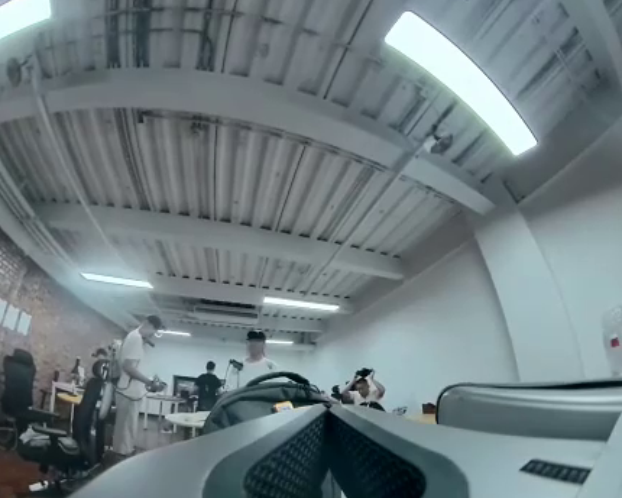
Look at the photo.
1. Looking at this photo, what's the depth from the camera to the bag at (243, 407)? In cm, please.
approximately 35.8 centimeters
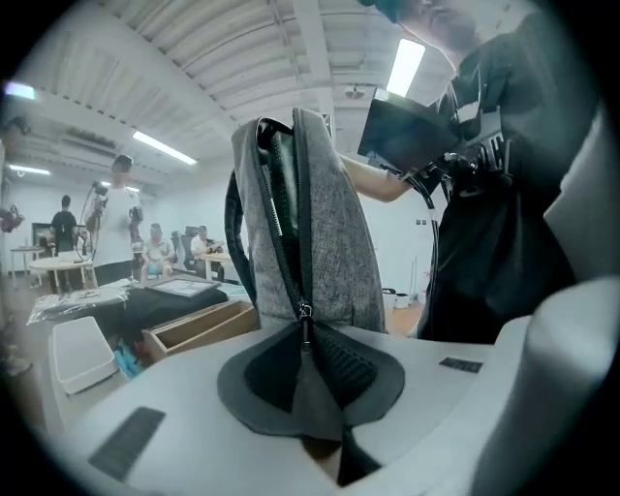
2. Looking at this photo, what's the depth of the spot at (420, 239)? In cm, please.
approximately 219.2 centimeters
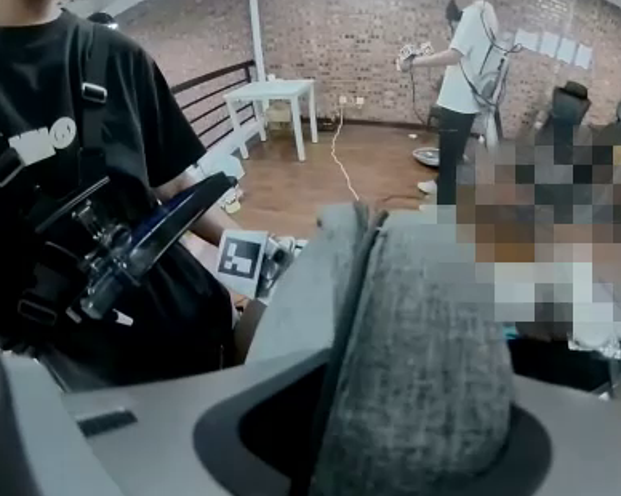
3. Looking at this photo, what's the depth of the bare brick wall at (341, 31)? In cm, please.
approximately 220.0 centimeters
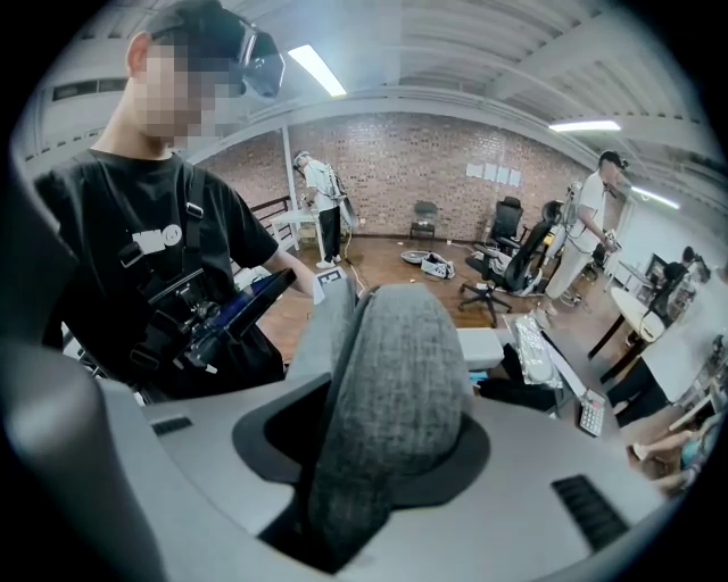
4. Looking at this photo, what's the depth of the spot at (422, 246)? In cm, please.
approximately 295.6 centimeters
